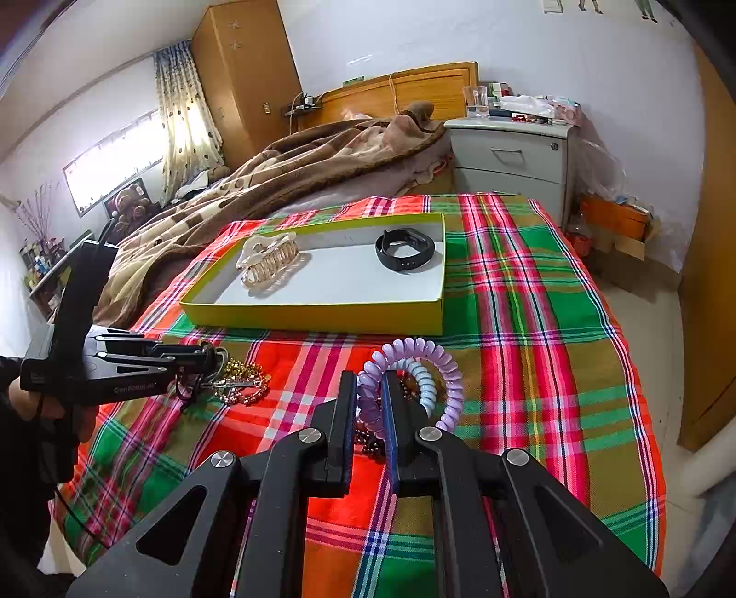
Taking 0.09 metres as the threshold, is the surface at (520, 376) beyond it from the camera? Return a boolean. Answer: true
What's the camera's distance to the surface at (564, 433) (m)? Use a full sentence. Answer: The photo places the surface at (564, 433) at a depth of 0.125 metres.
What distance separates the surface at (306, 296) from the surface at (564, 433) (m)? Use a full sentence. Answer: The distance from the surface at (306, 296) to the surface at (564, 433) is 0.247 metres.
What's the depth of the surface at (306, 296) in this frame (m)? Use a full sentence. Answer: The camera is separated from the surface at (306, 296) by 0.276 metres.
Measure the surface at (361, 82) to the surface at (516, 329), straight line. I need it in m. Use a full sentence. Answer: Measured in 3D, the distance from the surface at (361, 82) to the surface at (516, 329) is 1.710 metres.
Where along the depth axis is the surface at (361, 82), counting from the camera (m)? Use a full sentence. Answer: The surface at (361, 82) appears at a camera distance of 1.259 metres.
Report the depth value at the surface at (516, 329). I need it in m. Use a full sentence. Answer: In this image, the depth of the surface at (516, 329) is roughly 0.191 metres.
